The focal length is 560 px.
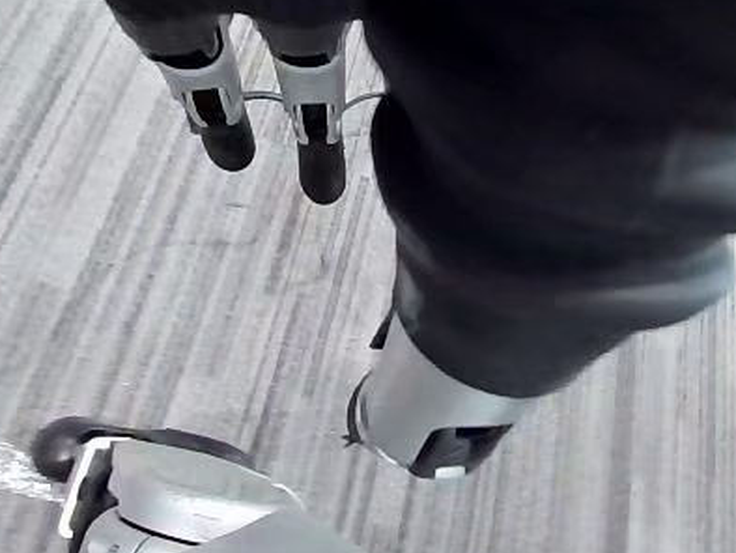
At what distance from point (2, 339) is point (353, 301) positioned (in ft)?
1.16

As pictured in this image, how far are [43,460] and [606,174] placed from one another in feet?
1.89

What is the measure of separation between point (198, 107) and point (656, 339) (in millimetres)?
816

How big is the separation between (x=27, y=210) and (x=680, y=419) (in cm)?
87.1

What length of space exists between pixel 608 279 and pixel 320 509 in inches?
22.86

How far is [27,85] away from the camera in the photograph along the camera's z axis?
0.62 meters

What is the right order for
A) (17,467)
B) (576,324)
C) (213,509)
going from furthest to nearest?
(17,467) → (213,509) → (576,324)

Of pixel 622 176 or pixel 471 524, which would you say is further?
pixel 471 524

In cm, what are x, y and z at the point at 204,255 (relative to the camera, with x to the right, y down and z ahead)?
(-18.0, -2.4, 62.9)

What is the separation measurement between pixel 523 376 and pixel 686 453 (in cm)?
81.9

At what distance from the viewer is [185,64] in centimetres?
14.5

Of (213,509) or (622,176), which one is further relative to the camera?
(213,509)

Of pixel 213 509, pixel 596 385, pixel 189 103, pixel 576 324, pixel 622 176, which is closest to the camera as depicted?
pixel 622 176

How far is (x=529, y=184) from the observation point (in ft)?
0.25

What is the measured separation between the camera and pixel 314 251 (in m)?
0.67

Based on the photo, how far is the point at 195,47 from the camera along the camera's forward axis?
130 millimetres

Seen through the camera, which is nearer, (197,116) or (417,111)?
(417,111)

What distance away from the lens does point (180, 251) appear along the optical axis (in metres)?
0.62

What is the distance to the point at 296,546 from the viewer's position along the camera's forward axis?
0.27 m

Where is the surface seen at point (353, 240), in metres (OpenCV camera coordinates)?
(-0.017, -0.045, 0.689)

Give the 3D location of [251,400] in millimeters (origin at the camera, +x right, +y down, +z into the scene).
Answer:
(-124, 133, 611)

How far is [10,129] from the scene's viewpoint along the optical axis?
1.980 ft

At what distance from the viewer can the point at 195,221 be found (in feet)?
2.08
